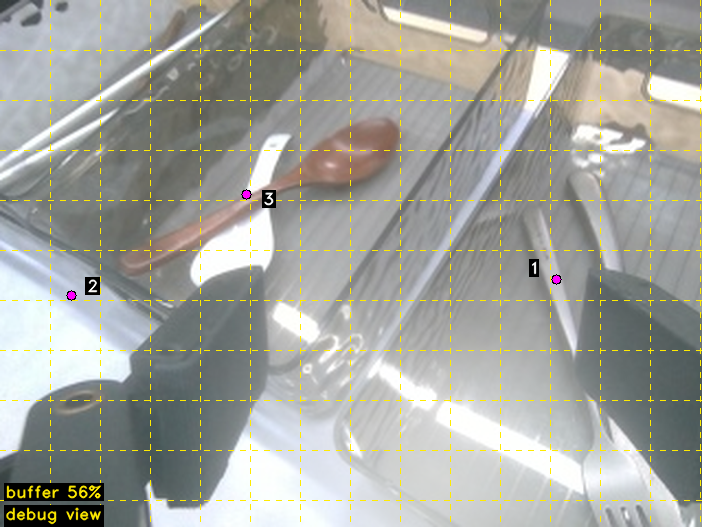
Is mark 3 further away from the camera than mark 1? Yes.
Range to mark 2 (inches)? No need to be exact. Approximately 12 in.
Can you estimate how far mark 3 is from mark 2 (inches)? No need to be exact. Roughly 5 in in a straight line.
